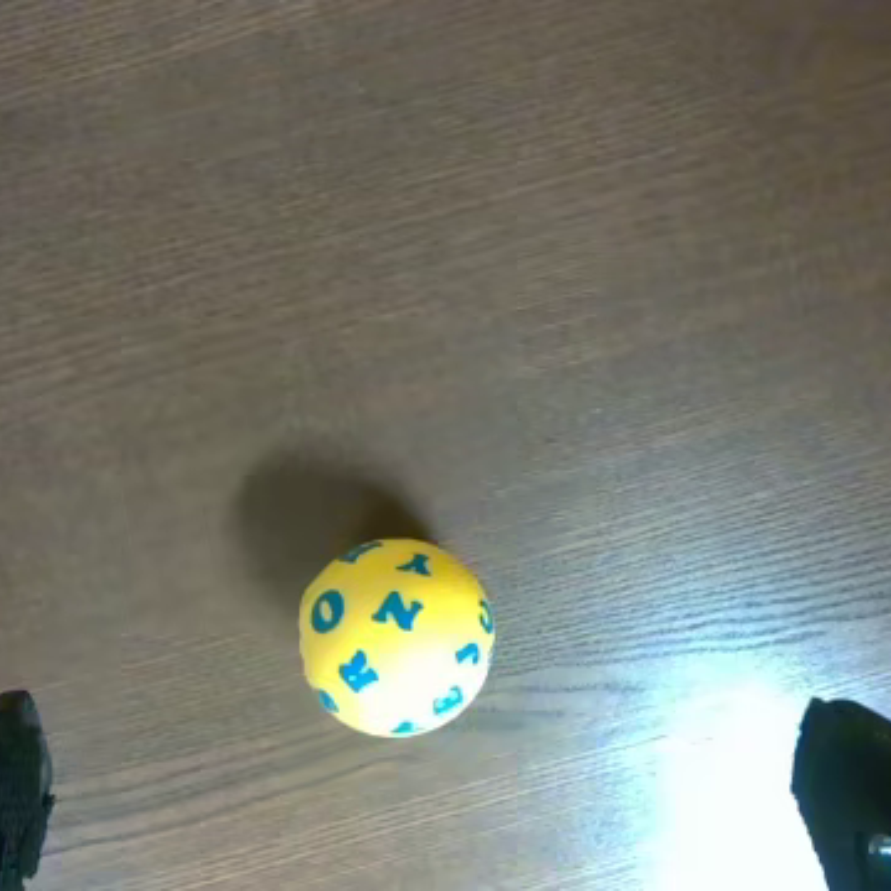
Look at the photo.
Q: Left or right: where is the yellow ball relative to the jaws?
A: left
Q: By how much should the gripper move forward to bring its tips level with the yellow ball (inches)? Number only.
A: 5.2
